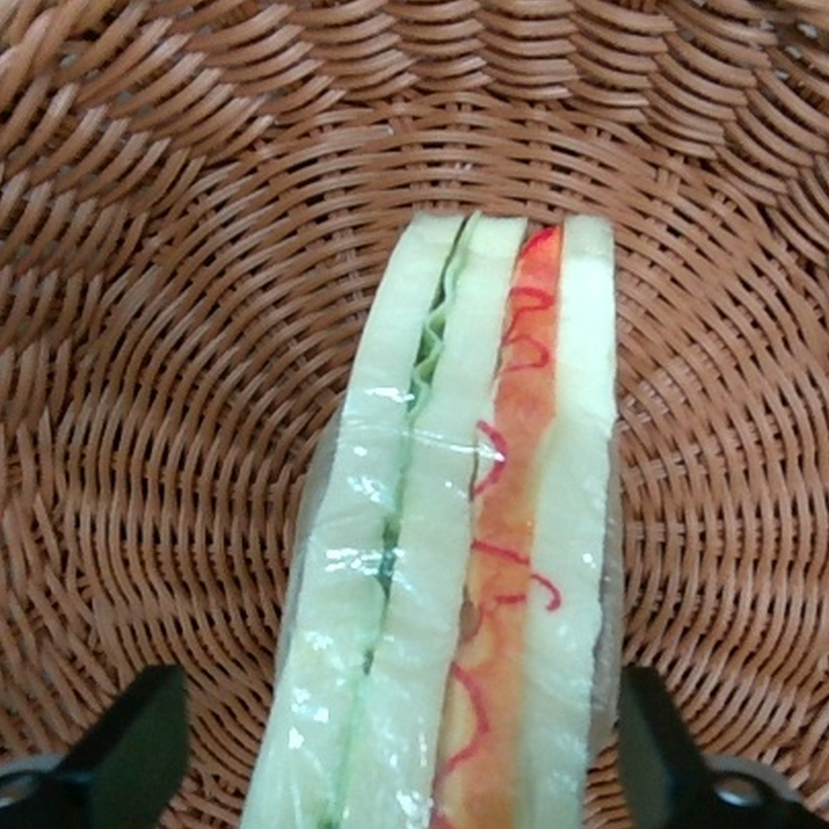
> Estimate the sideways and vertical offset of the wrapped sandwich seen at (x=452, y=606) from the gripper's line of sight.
Right 0.010 metres, up 0.031 metres
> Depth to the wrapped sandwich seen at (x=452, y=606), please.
Approximately 0.126 metres
